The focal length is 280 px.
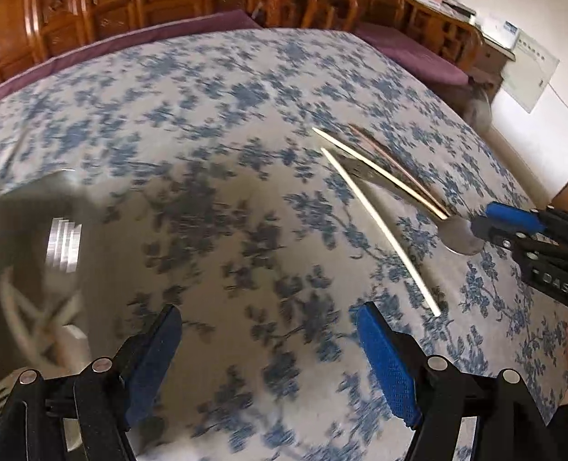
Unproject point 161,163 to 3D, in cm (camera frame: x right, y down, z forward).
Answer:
(-11.8, -6.5, 24.9)

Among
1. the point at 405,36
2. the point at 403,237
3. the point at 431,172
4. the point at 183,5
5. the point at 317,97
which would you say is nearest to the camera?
the point at 403,237

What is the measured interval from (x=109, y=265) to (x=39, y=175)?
0.169 m

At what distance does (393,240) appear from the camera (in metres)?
0.229

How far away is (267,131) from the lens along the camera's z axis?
0.955ft

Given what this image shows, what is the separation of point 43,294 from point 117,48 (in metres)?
0.889

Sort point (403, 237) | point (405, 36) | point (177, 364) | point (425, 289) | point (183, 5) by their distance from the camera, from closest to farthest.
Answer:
1. point (177, 364)
2. point (425, 289)
3. point (403, 237)
4. point (183, 5)
5. point (405, 36)

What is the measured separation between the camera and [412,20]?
1.033m

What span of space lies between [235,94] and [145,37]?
2.425 ft

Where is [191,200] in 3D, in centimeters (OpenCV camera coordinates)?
(-7.7, -2.6, 22.9)

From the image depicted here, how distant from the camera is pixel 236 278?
0.647 ft

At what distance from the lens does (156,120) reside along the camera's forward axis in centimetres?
28.5

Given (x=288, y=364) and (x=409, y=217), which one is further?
(x=409, y=217)

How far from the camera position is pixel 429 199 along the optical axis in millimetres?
269

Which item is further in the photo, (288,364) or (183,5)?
(183,5)

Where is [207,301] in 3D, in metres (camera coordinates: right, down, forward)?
(-0.052, 0.049, 0.185)

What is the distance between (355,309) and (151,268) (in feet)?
0.502

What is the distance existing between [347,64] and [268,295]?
0.436 metres

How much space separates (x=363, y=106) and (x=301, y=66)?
0.131 meters

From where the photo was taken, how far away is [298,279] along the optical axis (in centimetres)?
20.3

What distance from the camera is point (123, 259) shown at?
19.1cm

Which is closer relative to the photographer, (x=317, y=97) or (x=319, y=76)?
(x=317, y=97)

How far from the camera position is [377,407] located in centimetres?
15.7
